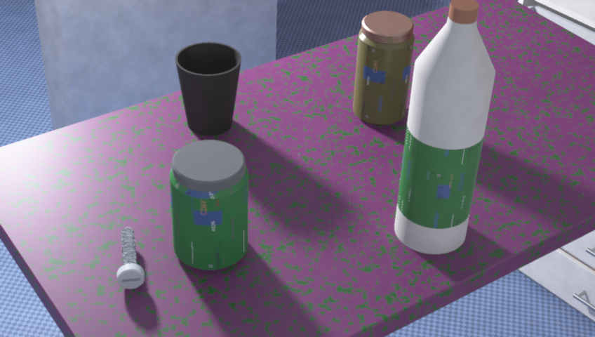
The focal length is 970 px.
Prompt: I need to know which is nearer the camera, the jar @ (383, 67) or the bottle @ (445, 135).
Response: bottle

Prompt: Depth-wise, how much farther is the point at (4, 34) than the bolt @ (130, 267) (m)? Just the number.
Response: 2.36

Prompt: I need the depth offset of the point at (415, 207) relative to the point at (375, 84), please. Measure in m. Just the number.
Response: -0.20

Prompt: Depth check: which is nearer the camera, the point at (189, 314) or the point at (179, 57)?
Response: point at (189, 314)

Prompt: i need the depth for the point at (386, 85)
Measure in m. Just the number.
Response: 1.34

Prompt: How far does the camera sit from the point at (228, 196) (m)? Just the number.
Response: 1.07

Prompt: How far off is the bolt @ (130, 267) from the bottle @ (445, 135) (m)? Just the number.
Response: 0.38

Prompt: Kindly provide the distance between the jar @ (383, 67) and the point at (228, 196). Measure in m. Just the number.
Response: 0.36

